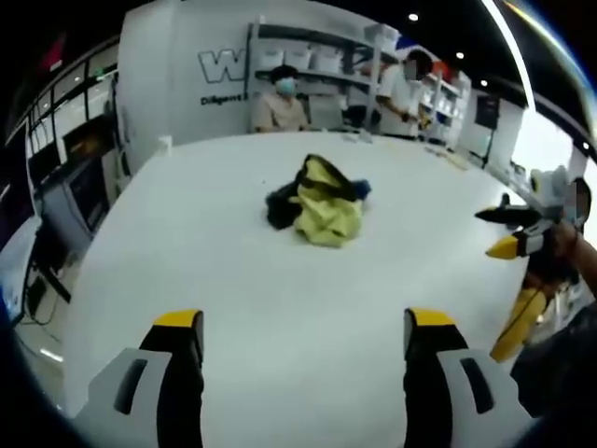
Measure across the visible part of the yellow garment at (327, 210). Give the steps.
Real size ≈ 14.0 cm
Edges: (300, 183), (353, 236)
Size in the image = √((353 − 300)² + (236 − 183)²) = 75 px
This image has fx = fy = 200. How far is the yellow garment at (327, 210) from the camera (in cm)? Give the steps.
Depth = focal length × real size ÷ size in the image = 200 × 14.0 ÷ 75 = 37.3 cm
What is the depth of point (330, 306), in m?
0.253
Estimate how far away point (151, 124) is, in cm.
162.6
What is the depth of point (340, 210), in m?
0.381
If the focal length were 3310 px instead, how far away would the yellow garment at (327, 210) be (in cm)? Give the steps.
Depth = focal length × real size ÷ size in the image = 3310 × 14.0 ÷ 75 = 617.9 cm
